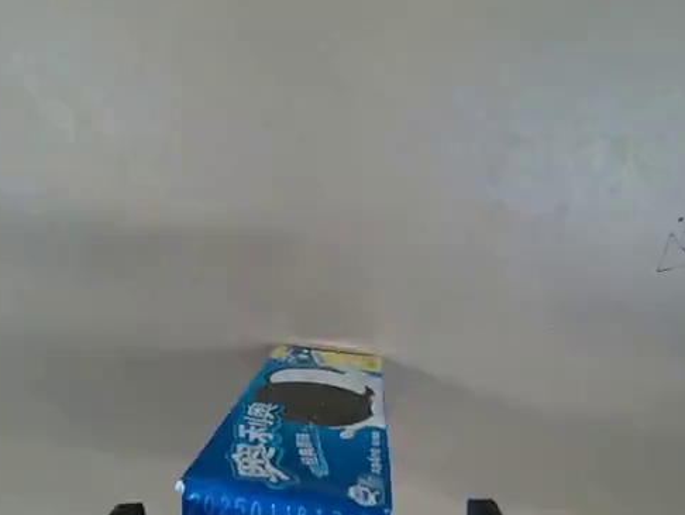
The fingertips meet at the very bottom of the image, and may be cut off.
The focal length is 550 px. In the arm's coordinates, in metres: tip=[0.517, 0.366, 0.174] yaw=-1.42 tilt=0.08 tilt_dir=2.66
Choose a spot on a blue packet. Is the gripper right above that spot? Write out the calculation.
Blue packet: pixel (289, 510)
Spot straight below the gripper: (312, 500)
Error right in the picture ≈ -0.006 m
Error up in the picture ≈ 0.000 m
Picture right, in the arm's axes = (cos(yaw), sin(yaw)) = (cos(-1.42), sin(-1.42)) = (0.150, -0.989)
Picture up, in the arm's axes = (-sin(yaw), cos(yaw)) = (0.989, 0.150)
Move = error right × picture right + error up × picture up = -0.006 × (0.150, -0.989) + 0.000 × (0.989, 0.150) = (-0.001, 0.006) m
Target = tip + move = (0.517, 0.366) + (-0.001, 0.006) = (0.516, 0.372) m
Distance to move = √((-0.001)² + 0.006²) = 0.006 m
Lined up (within 0.02 m)? 0.006 < 0.02, so yes
